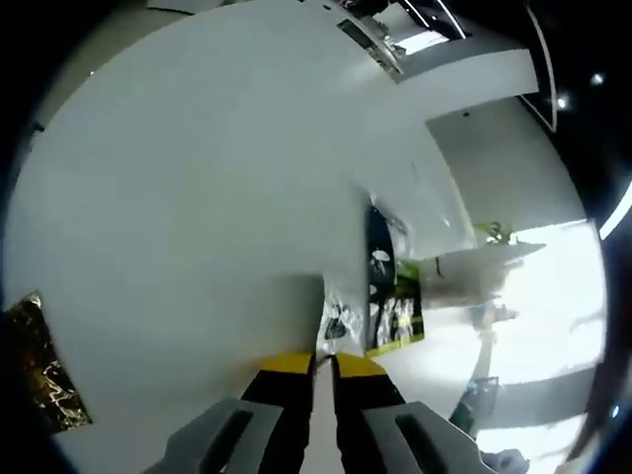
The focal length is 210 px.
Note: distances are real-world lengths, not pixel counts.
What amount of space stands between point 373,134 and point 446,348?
426 mm

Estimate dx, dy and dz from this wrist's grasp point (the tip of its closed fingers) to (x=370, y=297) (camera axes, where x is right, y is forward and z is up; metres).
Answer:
(0.040, 0.047, 0.017)

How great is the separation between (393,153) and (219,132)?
27.5 centimetres

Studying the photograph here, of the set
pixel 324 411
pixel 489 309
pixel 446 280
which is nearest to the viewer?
pixel 324 411

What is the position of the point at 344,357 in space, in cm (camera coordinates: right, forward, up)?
(1.0, 10.2, -5.3)

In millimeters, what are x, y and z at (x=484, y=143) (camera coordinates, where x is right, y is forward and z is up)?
(2137, 1886, 1541)

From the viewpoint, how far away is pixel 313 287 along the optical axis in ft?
0.439

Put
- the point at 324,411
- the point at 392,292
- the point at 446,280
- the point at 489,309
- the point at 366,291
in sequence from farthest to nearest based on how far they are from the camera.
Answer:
the point at 489,309 → the point at 446,280 → the point at 392,292 → the point at 366,291 → the point at 324,411

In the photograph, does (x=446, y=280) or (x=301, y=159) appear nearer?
(x=301, y=159)

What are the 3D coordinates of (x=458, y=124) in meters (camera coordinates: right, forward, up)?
(1.954, 2.140, 1.957)

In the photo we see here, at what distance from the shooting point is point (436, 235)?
38.5 cm

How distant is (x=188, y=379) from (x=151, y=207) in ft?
0.270

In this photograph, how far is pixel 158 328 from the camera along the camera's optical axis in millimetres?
66

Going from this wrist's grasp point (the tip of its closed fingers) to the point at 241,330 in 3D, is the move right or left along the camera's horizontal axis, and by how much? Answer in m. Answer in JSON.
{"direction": "left", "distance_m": 0.040}

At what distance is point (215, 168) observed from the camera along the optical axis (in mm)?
97

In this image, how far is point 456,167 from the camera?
2209mm

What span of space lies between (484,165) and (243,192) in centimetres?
299.4

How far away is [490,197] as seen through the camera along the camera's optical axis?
6.148 ft

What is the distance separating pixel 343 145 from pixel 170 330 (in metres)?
0.206

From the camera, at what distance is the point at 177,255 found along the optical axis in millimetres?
79

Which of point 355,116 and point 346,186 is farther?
point 355,116

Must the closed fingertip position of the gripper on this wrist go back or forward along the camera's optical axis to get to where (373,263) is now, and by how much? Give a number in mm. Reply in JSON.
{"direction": "forward", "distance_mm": 54}

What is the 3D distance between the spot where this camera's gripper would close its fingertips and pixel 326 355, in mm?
16

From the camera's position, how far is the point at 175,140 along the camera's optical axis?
0.258ft

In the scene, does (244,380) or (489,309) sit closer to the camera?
(244,380)

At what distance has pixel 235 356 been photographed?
0.295 feet

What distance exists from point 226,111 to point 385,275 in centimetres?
18.7
